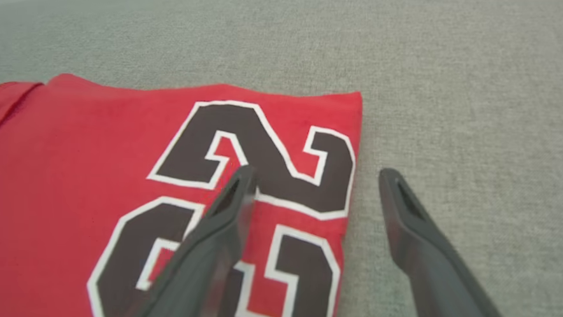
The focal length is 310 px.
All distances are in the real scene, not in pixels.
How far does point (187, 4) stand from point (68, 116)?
182 mm

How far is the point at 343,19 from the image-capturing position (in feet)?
0.73

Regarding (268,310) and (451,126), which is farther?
(451,126)

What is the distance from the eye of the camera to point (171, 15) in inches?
10.99

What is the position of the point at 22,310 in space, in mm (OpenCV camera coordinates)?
(-83, 49, 106)

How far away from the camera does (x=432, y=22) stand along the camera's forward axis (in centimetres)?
20.1

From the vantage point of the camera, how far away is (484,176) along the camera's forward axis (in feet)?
0.41

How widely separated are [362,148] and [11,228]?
14.6cm

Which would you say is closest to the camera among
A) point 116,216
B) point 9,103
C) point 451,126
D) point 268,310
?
point 268,310

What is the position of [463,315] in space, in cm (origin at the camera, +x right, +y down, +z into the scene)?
(3.7, 3.2, 5.8)

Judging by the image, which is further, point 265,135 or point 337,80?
point 337,80

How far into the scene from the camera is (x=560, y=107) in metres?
0.14

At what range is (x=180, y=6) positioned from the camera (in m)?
0.29

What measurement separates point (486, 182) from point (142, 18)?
0.30 metres

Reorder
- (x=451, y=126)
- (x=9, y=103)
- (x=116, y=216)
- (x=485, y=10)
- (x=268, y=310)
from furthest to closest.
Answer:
1. (x=485, y=10)
2. (x=9, y=103)
3. (x=451, y=126)
4. (x=116, y=216)
5. (x=268, y=310)

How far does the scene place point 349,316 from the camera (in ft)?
0.35

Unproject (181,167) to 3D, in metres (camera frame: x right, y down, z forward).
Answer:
(-0.038, 0.003, 0.125)

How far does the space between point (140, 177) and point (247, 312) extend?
0.221 feet

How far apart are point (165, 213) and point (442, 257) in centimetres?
9.0

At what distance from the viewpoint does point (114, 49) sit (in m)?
0.25

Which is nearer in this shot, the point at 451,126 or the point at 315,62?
the point at 451,126

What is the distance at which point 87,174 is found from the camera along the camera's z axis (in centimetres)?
13.5

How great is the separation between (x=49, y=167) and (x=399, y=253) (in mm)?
145
